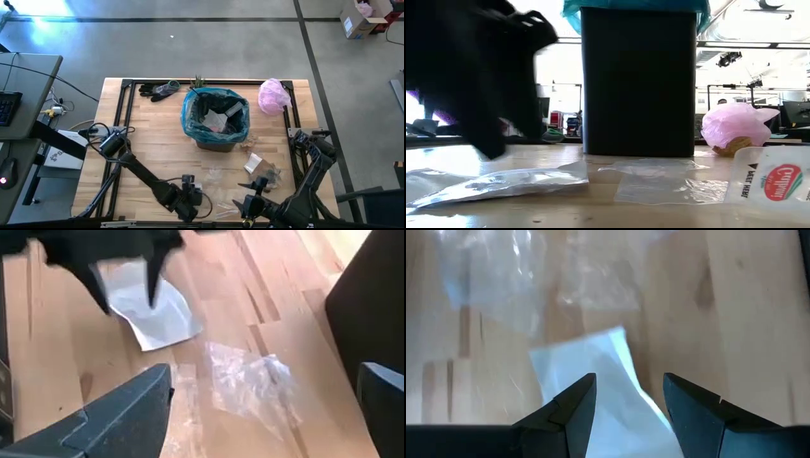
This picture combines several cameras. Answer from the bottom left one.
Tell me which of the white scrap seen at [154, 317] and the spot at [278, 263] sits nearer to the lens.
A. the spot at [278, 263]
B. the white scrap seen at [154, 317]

B. the white scrap seen at [154, 317]

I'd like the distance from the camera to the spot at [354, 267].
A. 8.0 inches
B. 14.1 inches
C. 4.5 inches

B. 14.1 inches

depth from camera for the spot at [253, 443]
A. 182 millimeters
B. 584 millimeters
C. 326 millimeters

C. 326 millimeters

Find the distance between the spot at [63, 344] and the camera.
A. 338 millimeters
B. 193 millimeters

A. 338 millimeters

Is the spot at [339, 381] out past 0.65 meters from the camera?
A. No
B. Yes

A. No

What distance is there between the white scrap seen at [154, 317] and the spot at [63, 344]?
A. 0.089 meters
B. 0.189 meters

A. 0.089 meters

